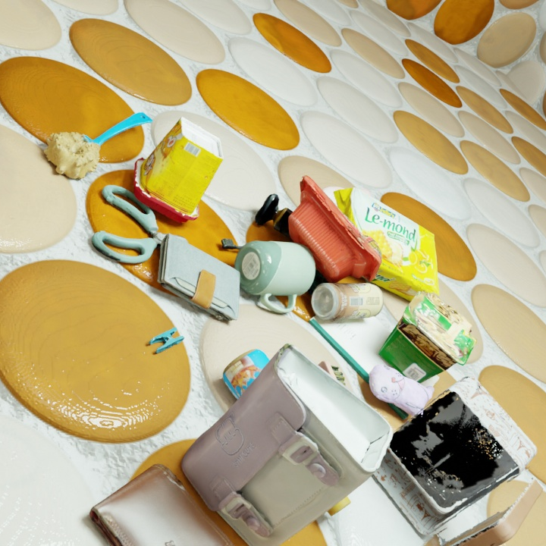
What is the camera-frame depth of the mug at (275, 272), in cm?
107.4
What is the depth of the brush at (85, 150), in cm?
110.8
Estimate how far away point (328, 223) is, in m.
1.085
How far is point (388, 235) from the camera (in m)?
1.259
